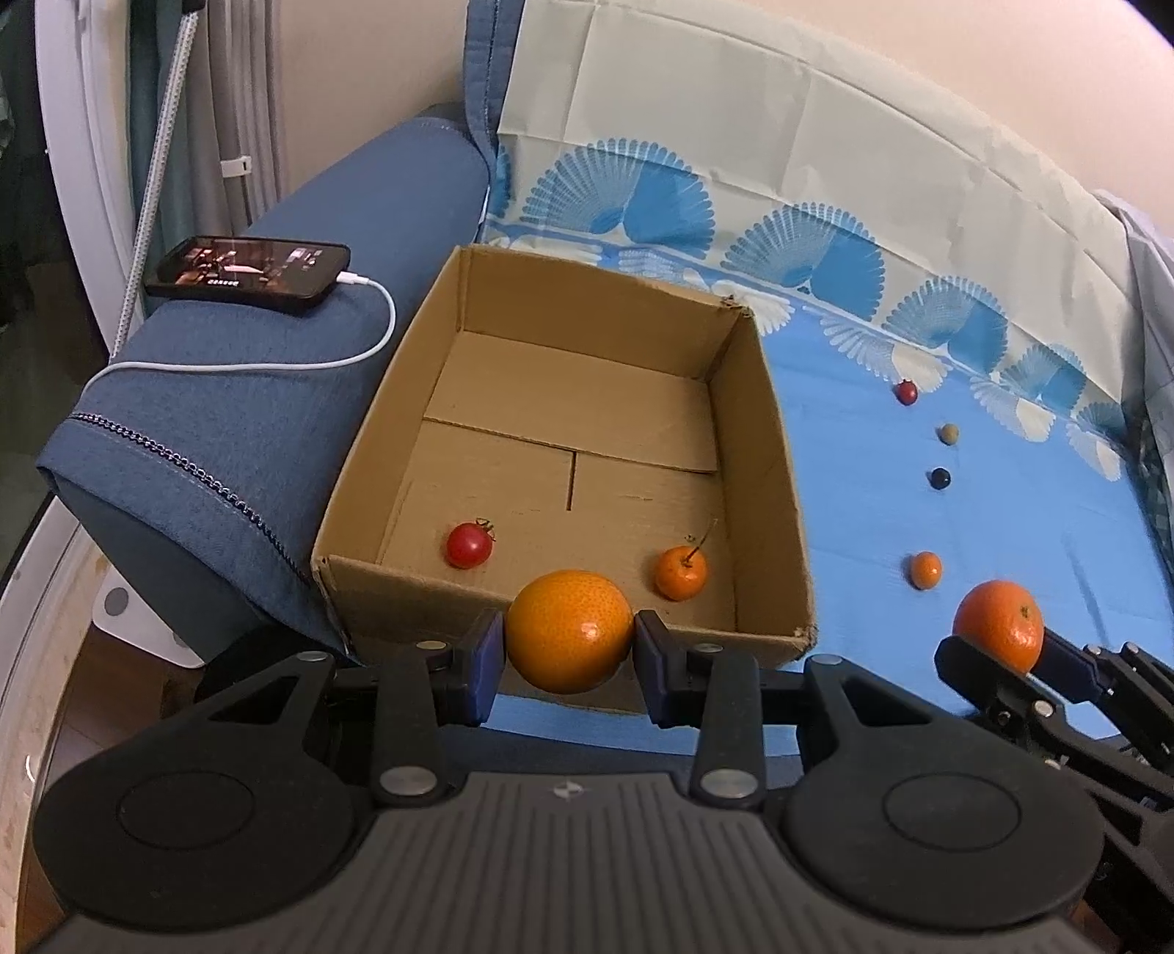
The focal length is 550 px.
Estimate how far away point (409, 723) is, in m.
0.073
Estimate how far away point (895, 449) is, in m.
0.591
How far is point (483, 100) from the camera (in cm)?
59.2
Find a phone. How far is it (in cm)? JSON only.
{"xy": [250, 274], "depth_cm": 31.6}
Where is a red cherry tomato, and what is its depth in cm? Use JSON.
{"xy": [468, 545], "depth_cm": 36.1}
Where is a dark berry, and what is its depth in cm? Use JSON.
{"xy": [940, 479], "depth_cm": 56.2}
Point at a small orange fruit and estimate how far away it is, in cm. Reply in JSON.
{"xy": [927, 569], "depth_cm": 45.3}
